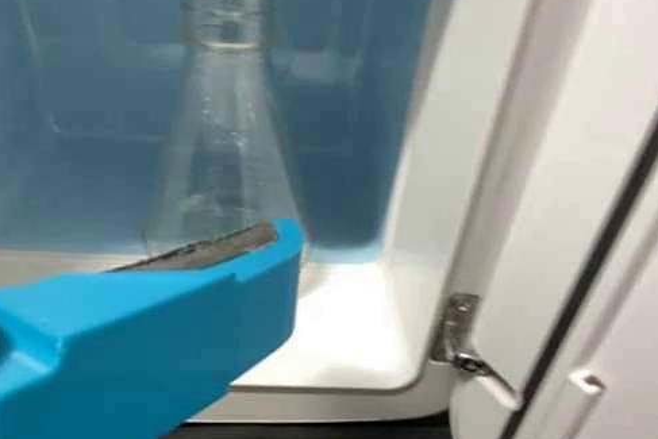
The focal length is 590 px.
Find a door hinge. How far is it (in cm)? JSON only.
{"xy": [453, 349], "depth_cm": 21.4}
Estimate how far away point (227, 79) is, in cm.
22.4
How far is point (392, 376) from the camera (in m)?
0.24
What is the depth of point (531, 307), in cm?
18.2
